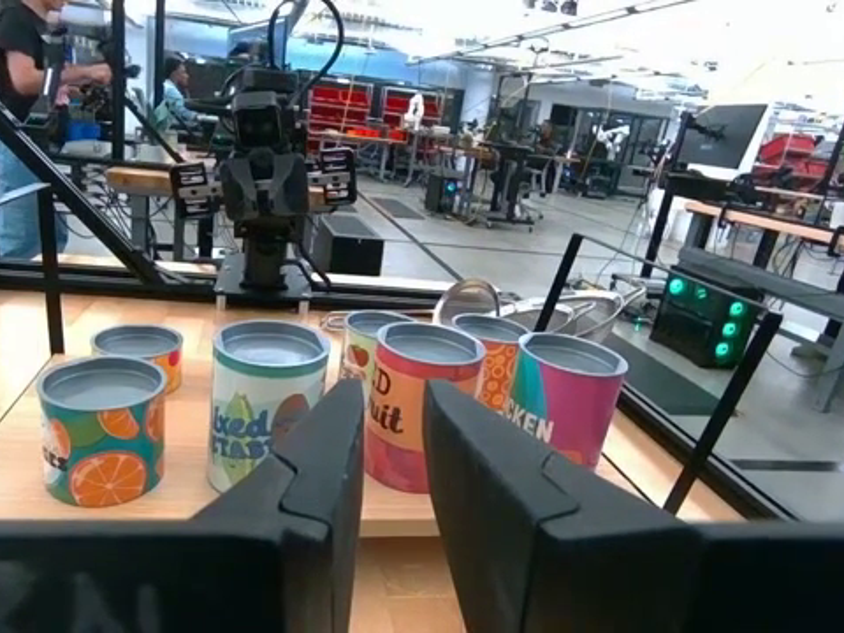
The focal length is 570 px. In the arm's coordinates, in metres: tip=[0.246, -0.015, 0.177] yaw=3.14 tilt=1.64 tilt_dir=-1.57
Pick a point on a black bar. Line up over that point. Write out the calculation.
Black bar: pixel (688, 466)
Going straight down, the gripper lands: below the image
Error right in the image ≈ 0.204 m
Error up in the image ≈ 0.196 m
Image right, in the arm's axes = (cos(yaw), sin(yaw)) = (cos(3.14), sin(3.14)) = (-1.000, 0.002)
Image up, in the arm's axes = (-sin(yaw), cos(yaw)) = (-0.002, -1.000)
Move = error right × image right + error up × image up = 0.204 × (-1.000, 0.002) + 0.196 × (-0.002, -1.000) = (-0.204, -0.196) m
New position = tip + move = (0.246, -0.015) + (-0.204, -0.196) = (0.042, -0.211) m
Length of the move = √((-0.204)² + (-0.196)²) = 0.283 m
Lined up before moving (within 0.02 m)? 0.283 ≥ 0.02, so no
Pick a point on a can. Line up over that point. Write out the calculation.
Can: pixel (426, 352)
Going straight down, the gripper lands: below the image
Error right in the image ≈ 0.044 m
Error up in the image ≈ 0.217 m
Image right, in the arm's axes = (cos(yaw), sin(yaw)) = (cos(3.14), sin(3.14)) = (-1.000, 0.002)
Image up, in the arm's axes = (-sin(yaw), cos(yaw)) = (-0.002, -1.000)
Move = error right × image right + error up × image up = 0.044 × (-1.000, 0.002) + 0.217 × (-0.002, -1.000) = (-0.044, -0.217) m
New position = tip + move = (0.246, -0.015) + (-0.044, -0.217) = (0.202, -0.232) m
Length of the move = √((-0.044)² + (-0.217)²) = 0.221 m
Lined up before moving (within 0.02 m)? 0.221 ≥ 0.02, so no
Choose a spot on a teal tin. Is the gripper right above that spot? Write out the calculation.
Teal tin: pixel (102, 389)
Going straight down, the gripper lands: below the image
Error right in the image ≈ -0.132 m
Error up in the image ≈ 0.183 m
Image right, in the arm's axes = (cos(yaw), sin(yaw)) = (cos(3.14), sin(3.14)) = (-1.000, 0.002)
Image up, in the arm's axes = (-sin(yaw), cos(yaw)) = (-0.002, -1.000)
Move = error right × image right + error up × image up = -0.132 × (-1.000, 0.002) + 0.183 × (-0.002, -1.000) = (0.132, -0.183) m
New position = tip + move = (0.246, -0.015) + (0.132, -0.183) = (0.378, -0.198) m
Length of the move = √(0.132² + (-0.183)²) = 0.226 m
Lined up (within 0.02 m)? 0.226 ≥ 0.02, so no
